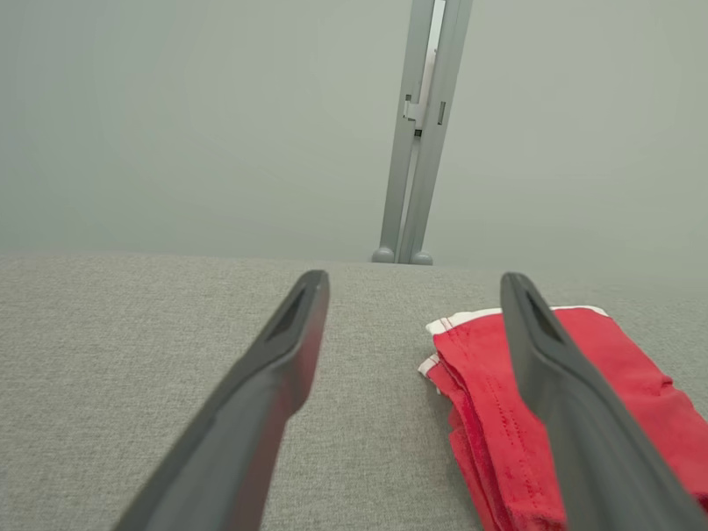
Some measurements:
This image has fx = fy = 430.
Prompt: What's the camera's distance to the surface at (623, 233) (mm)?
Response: Close to 786 mm.

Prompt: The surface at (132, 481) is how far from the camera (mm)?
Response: Estimated at 214 mm.

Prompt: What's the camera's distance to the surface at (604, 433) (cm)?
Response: Its depth is about 6.3 cm.

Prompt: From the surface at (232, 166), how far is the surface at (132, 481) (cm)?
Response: ~54.2 cm

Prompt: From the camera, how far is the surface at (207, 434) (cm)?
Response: It's 6.6 cm away.

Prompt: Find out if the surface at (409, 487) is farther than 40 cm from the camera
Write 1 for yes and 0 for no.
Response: 0

